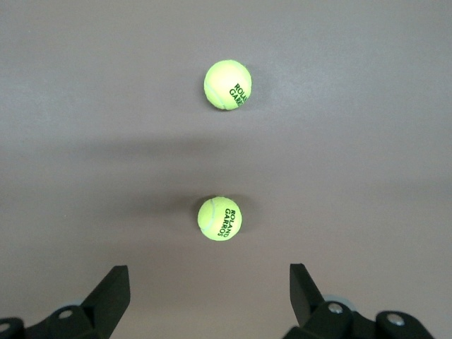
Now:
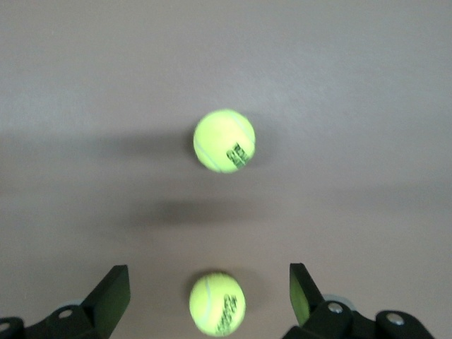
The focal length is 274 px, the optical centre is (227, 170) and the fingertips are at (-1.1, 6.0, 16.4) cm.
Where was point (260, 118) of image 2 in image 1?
[257, 70]
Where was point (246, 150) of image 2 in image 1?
[244, 90]
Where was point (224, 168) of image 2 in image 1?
[227, 103]
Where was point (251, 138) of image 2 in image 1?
[249, 82]
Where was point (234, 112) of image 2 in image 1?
[237, 62]
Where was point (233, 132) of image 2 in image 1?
[235, 74]
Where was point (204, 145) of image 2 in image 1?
[212, 84]
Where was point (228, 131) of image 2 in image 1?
[232, 73]
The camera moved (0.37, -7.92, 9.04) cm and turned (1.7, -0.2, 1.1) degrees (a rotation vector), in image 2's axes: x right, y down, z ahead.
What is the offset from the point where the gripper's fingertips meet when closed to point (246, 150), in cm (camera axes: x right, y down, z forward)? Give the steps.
Match in image 1: (244, 90)
Lens distortion: small
Without the rotation = (244, 90) rotated by (-1.7, 0.2, -1.1) degrees = (243, 98)
Shift in y = 98 - 150 = -52 px
Pixels from centre = 98 - 170 = -72 px
Depth = (focal length * move down - pixels from centre * move ahead) / shift = (274 * (-7.92) - (-72) * 9.04) / (-52) = (-2170.08 - (-650.88)) / (-52) = -1519.2 / (-52) = 29.2 cm
Right of the camera = (x - centre x) * depth / focal length = (246 - 227) * 29.2 / 274 = 2.0 cm
Down from the camera = (y - centre y) * depth / focal length = (150 - 170) * 29.2 / 274 = -2.1 cm
Offset = (right, down, depth) - fingertips = (2.0, -2.1, 29.2) - (-1.1, 6.0, 16.4) = (3.1, -8.1, 12.8) cm
If I closed now, would that point be between the fingertips? no
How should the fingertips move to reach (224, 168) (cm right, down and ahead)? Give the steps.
Match in image 1: (227, 103)
Lens distortion: small
Without the rotation = (227, 103) rotated by (-1.7, 0.2, -1.1) degrees = (227, 112)
Shift in y = 112 - 168 = -56 px
Pixels from centre = 112 - 170 = -58 px
Depth = (focal length * move down - pixels from centre * move ahead) / shift = (274 * (-7.92) - (-58) * 9.04) / (-56) = (-2170.08 - (-524.32)) / (-56) = -1645.76 / (-56) = 29.4 cm
Right of the camera = (x - centre x) * depth / focal length = (224 - 227) * 29.4 / 274 = -0.3 cm
Down from the camera = (y - centre y) * depth / focal length = (168 - 170) * 29.4 / 274 = -0.2 cm
Offset = (right, down, depth) - fingertips = (-0.3, -0.2, 29.4) - (-1.1, 6.0, 16.4) = (0.8, -6.2, 13.0) cm
If I closed now, would that point be between the fingertips? no
